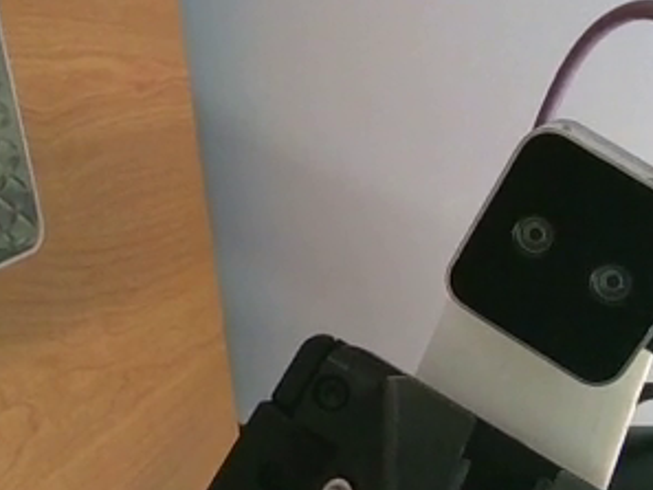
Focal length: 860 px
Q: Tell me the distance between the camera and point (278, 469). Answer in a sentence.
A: The distance from the camera to point (278, 469) is 18.8 cm.
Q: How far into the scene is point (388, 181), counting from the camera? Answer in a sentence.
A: Relative to the camera, point (388, 181) sits at a depth of 76.2 cm.
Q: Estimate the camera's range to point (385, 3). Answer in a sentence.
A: The range from the camera to point (385, 3) is 74.0 cm.
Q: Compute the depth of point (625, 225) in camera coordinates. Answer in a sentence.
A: Point (625, 225) sits 16.6 cm from the camera.
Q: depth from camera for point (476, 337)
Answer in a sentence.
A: Point (476, 337) is at a depth of 18.4 cm.
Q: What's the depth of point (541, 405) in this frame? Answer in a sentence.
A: The distance between the camera and point (541, 405) comes out to 17.8 cm.
